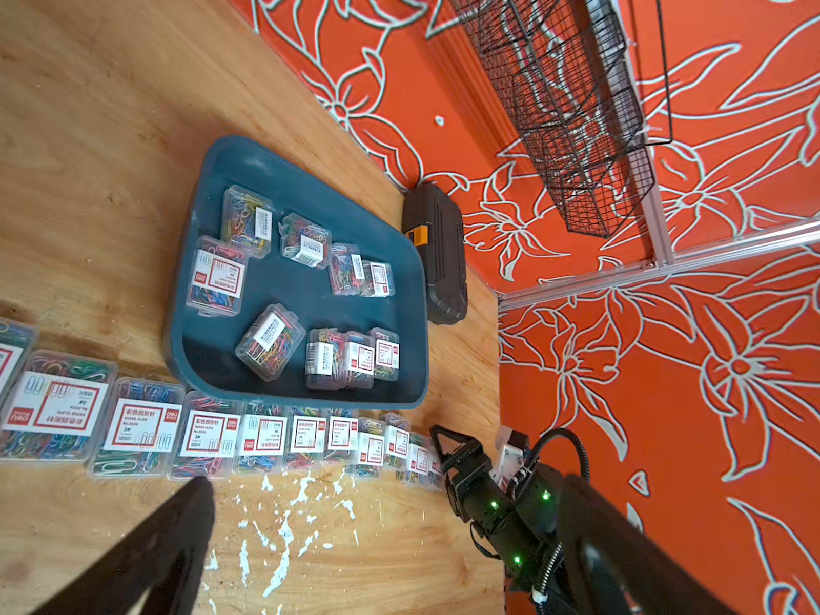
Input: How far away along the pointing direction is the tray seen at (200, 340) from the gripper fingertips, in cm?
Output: ~22.3 centimeters
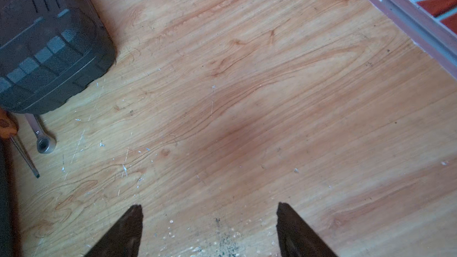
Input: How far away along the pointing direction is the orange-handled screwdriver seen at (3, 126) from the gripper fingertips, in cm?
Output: ~13.5 centimeters
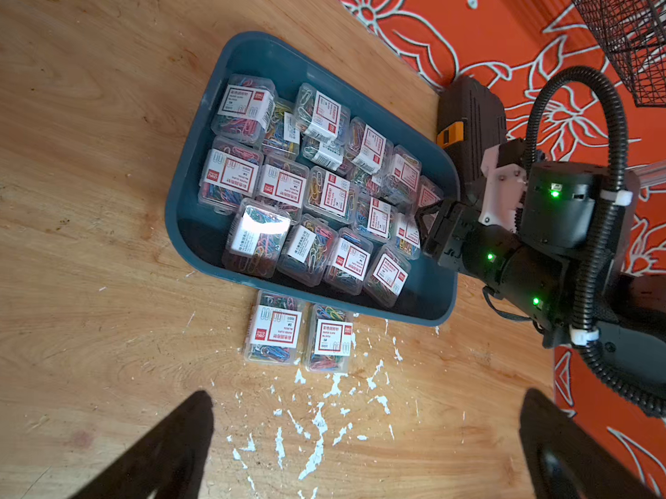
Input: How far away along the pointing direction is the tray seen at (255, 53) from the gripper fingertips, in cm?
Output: ~32.1 centimeters
